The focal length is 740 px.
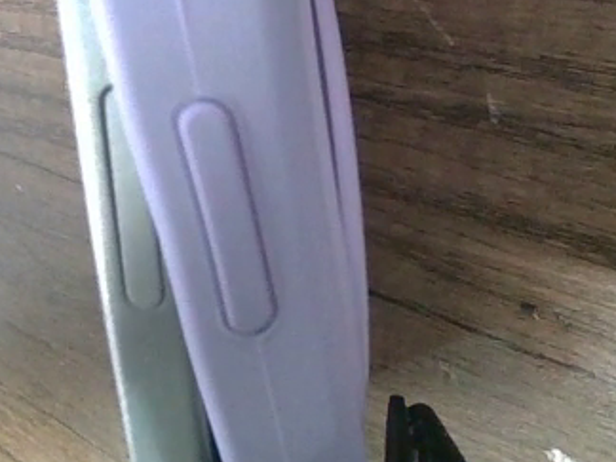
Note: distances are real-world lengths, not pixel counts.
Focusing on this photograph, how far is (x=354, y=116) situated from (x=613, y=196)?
43 millimetres

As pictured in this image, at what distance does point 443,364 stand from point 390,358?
1.2cm

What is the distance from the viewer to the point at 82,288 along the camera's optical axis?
8.00 inches

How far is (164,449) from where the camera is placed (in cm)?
6.3

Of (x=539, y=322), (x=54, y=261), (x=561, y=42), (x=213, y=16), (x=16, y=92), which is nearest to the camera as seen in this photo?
(x=213, y=16)

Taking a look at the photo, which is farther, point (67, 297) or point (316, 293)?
point (67, 297)

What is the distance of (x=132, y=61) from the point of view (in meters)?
0.043

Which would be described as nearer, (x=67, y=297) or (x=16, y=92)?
(x=16, y=92)

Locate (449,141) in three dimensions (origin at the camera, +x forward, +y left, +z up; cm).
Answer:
(11.3, -2.2, 1.4)

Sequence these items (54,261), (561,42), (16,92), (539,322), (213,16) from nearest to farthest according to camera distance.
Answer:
(213,16)
(561,42)
(539,322)
(16,92)
(54,261)

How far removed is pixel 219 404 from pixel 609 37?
68mm

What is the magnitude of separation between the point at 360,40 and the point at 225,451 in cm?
7.5

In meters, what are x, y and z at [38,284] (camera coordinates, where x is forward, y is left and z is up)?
(0.219, 0.077, -0.015)

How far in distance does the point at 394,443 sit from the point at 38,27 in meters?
0.128

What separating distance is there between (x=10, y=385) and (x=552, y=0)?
0.233 meters

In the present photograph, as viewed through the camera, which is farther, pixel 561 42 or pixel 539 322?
pixel 539 322

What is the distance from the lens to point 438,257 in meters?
0.124

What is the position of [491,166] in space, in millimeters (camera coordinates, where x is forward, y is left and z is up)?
(110, -28, 10)

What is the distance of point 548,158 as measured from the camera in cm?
10.4

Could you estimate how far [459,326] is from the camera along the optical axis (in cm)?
12.7

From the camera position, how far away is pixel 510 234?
11.3 centimetres

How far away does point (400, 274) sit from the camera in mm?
130

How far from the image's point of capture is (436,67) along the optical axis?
109mm
